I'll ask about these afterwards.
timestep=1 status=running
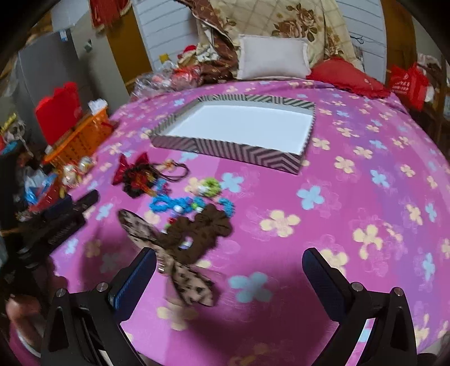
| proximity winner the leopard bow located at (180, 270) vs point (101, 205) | the leopard bow located at (180, 270) |
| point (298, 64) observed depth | 25.7 inches |
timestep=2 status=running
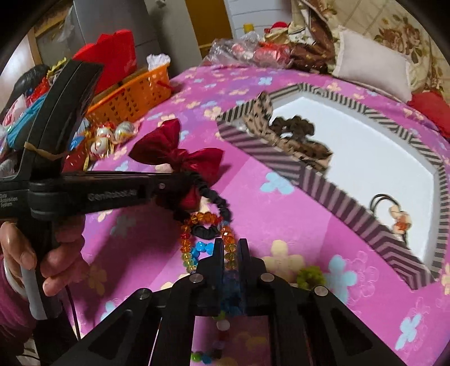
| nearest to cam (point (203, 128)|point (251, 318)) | point (251, 318) |
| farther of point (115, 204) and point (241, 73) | point (241, 73) |
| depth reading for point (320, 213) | 5.9 inches |
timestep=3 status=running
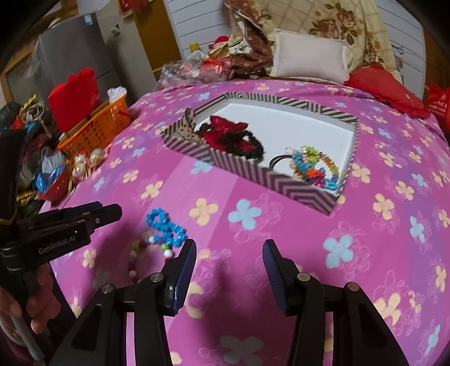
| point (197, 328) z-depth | 5.1 inches |
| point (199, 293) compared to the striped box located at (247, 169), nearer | point (199, 293) |
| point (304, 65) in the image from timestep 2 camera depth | 21.7 inches |
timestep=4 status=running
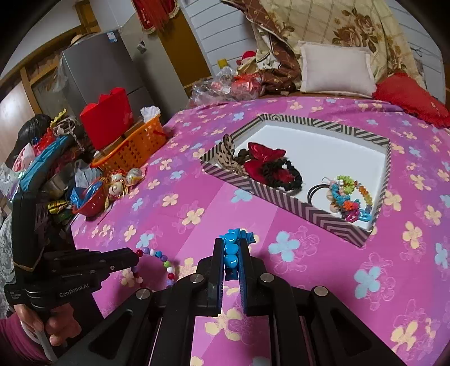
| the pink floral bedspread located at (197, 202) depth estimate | 12.3 inches |
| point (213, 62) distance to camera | 39.1 inches |
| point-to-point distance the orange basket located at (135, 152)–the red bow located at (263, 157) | 18.3 inches |
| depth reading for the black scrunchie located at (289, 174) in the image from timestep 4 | 10.4 inches |
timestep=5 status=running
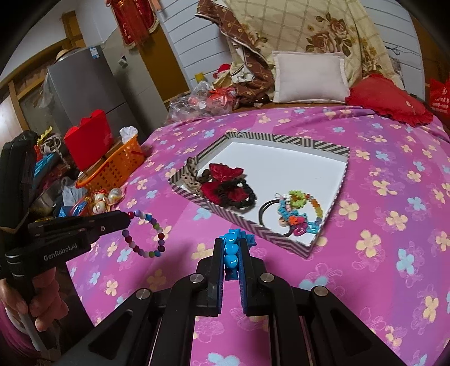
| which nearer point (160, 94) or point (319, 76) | point (319, 76) |
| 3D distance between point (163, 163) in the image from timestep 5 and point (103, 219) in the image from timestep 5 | 17.9 inches |
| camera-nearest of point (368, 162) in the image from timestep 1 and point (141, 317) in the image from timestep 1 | point (141, 317) in the image from timestep 1 |
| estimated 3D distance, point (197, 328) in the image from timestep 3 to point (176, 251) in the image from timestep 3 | 3.5 inches |
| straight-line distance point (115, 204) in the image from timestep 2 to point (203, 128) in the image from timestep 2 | 9.4 inches |
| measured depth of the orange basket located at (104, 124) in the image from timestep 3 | 17.5 inches |
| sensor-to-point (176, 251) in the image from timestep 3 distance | 7.4 inches |
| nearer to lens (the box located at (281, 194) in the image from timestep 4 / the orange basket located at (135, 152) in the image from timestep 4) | the box |
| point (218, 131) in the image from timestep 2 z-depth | 10.6 inches |
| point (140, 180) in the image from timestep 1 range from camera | 10.9 inches |
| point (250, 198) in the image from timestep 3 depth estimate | 8.4 inches |
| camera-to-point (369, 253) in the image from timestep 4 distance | 5.7 inches |
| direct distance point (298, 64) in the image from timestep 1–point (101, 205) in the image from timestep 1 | 40.7 inches |
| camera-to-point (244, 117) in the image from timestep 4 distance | 21.2 inches |
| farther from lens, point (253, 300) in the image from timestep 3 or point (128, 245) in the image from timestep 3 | point (128, 245) in the image from timestep 3 |
